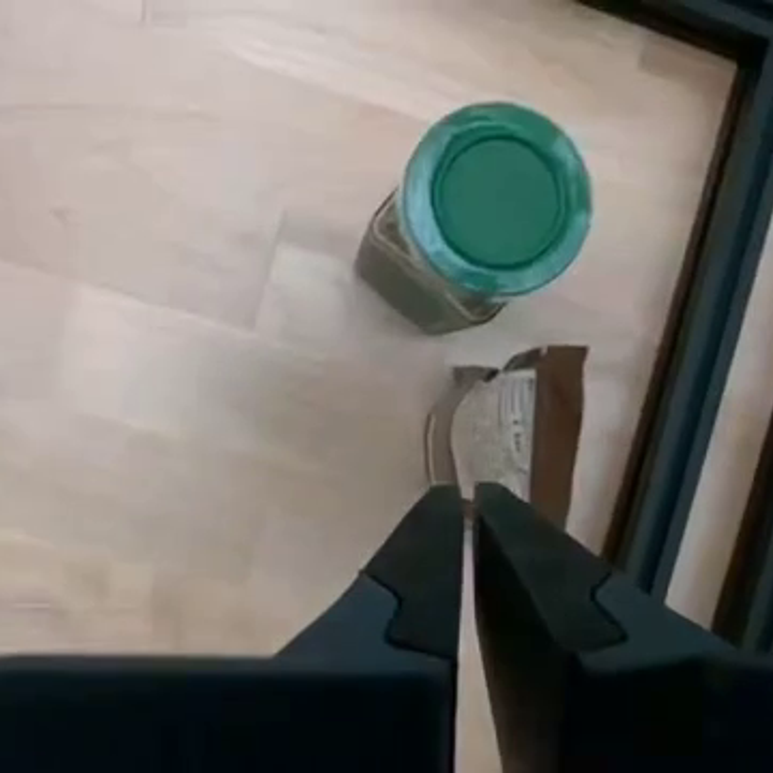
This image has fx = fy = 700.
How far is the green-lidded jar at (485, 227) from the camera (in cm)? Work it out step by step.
True size ≈ 4.2 cm
Endpoints: (413, 155), (542, 284)
Apparent size = √((542 - 413)² + (284 - 155)²) = 182 px
Distance from the camera = focal length · true size / apparent size = 700 · 4.2 / 182 = 16.2 cm
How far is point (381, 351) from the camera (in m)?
0.26
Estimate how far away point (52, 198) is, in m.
0.25
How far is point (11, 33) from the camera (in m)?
0.24
